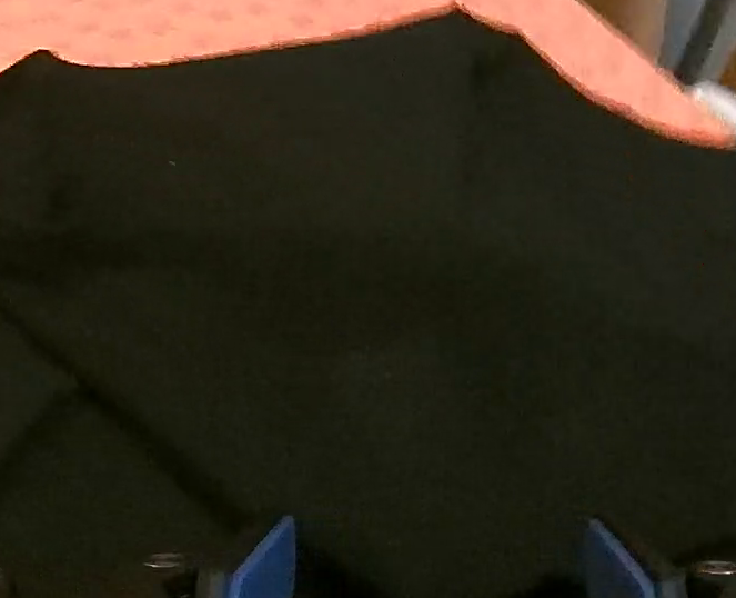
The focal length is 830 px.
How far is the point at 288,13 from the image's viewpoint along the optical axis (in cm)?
35.1

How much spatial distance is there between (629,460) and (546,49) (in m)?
0.22

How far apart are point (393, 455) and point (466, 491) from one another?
0.02 metres

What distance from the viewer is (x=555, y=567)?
0.18m

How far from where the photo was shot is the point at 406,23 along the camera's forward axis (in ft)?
1.05

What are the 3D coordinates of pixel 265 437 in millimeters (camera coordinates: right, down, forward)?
(-25, 33, 196)

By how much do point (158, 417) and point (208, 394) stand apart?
0.046ft

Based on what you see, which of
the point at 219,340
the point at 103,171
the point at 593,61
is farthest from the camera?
the point at 593,61

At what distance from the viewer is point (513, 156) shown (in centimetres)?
29.0

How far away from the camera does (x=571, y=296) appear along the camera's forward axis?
0.805ft

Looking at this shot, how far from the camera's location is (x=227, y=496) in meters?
0.19

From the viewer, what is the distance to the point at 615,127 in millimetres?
315

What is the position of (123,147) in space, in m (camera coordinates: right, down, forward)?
(-0.079, -0.049, 0.257)

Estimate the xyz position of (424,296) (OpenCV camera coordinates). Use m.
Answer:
(0.016, -0.001, 0.235)

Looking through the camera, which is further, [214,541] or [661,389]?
[661,389]

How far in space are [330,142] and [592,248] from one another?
92 mm

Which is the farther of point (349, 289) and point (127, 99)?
point (127, 99)

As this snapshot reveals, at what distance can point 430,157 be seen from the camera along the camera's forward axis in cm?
27.5

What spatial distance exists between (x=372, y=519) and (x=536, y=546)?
39 mm

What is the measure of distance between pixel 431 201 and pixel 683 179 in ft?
0.35

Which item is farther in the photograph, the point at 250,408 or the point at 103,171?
the point at 103,171

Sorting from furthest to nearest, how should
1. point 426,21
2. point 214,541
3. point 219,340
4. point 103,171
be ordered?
point 426,21 → point 103,171 → point 219,340 → point 214,541

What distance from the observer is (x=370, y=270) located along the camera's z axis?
0.24m
